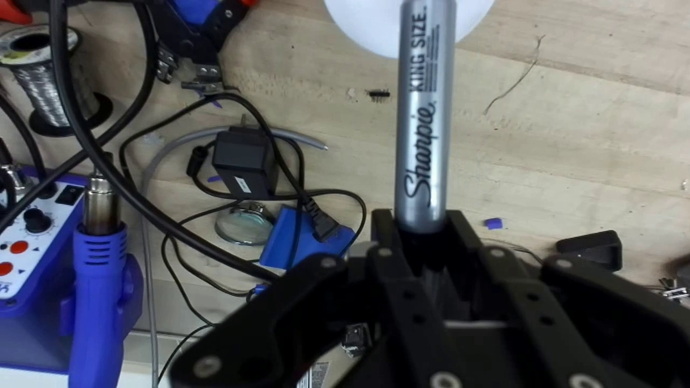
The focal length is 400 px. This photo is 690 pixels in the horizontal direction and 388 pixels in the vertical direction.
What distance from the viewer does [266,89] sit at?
0.30 metres

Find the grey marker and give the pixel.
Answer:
[425,124]

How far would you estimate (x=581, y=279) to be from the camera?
112 mm

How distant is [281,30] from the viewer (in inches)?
10.29

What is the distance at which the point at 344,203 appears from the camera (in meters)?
0.39

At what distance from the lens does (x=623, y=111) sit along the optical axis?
0.29 metres

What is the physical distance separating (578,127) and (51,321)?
0.45 m

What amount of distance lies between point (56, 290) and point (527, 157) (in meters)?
0.40

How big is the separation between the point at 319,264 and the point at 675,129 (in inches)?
12.65

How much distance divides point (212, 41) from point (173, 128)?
0.10 m

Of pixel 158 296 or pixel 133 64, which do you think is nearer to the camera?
pixel 133 64

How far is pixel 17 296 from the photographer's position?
0.29 m

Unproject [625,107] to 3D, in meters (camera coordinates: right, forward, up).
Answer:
(0.202, 0.288, 0.063)

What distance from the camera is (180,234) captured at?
9.87 inches

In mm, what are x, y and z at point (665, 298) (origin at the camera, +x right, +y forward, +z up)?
(84, 105, -28)

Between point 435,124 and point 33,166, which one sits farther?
point 33,166

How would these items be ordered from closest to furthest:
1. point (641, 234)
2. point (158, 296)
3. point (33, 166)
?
point (33, 166) < point (641, 234) < point (158, 296)

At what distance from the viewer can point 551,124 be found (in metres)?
0.30
